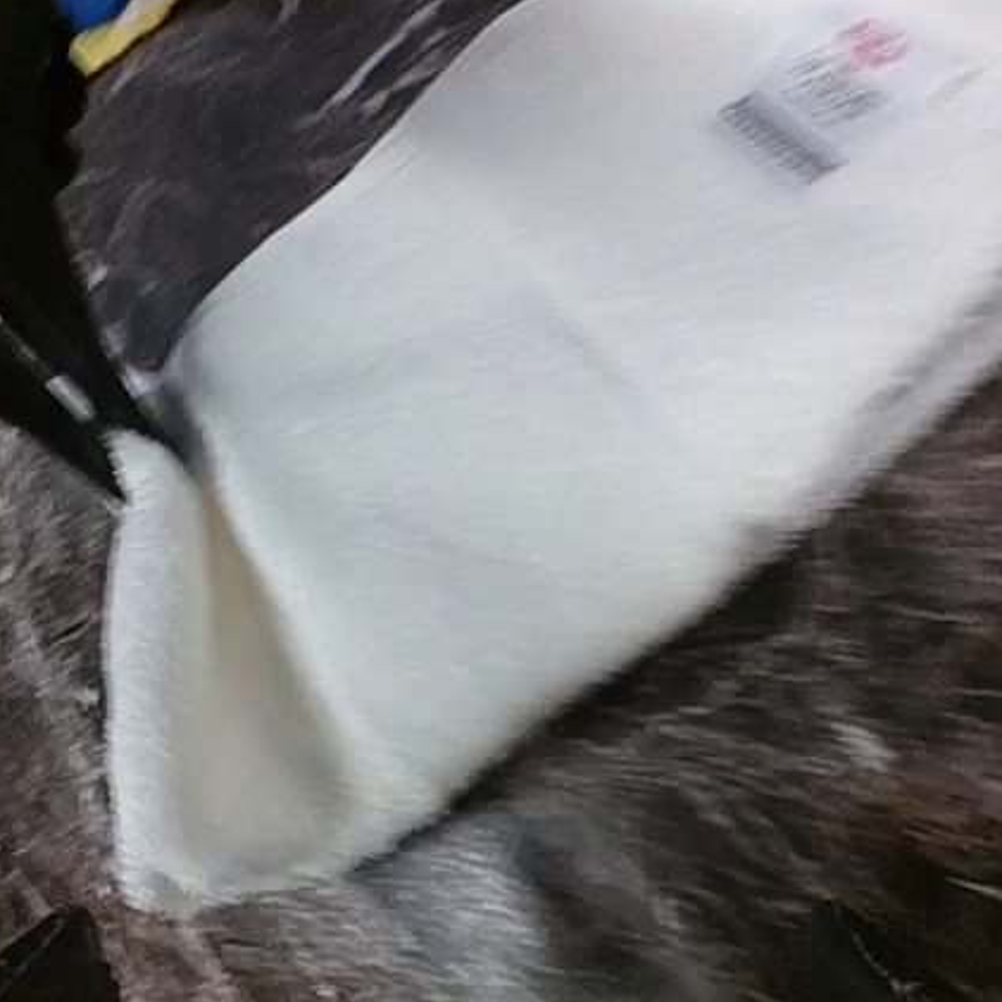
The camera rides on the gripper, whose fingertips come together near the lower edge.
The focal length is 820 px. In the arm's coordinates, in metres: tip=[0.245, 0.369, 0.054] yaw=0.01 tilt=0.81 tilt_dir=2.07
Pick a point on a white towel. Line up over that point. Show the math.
White towel: at (517, 429)
Where the gripper would land: (549, 911)
Offset right in the image ~ 0.001 m
Offset up in the image ~ 0.079 m
Image right, in the arm's axes = (cos(yaw), sin(yaw)) = (cos(0.01), sin(0.01)) = (1.000, 0.010)
Image up, in the arm's axes = (-sin(yaw), cos(yaw)) = (-0.010, 1.000)
Move = offset right * image right + offset up * image up = 0.001 * (1.000, 0.010) + 0.079 * (-0.010, 1.000) = (0.000, 0.079) m
New position = tip + move = (0.245, 0.369) + (0.000, 0.079) = (0.245, 0.448) m
Length of the move = sqrt(0.000**2 + 0.079**2) = 0.079 m
Lined up already (within 0.02 m)? 0.079 >= 0.02, so no
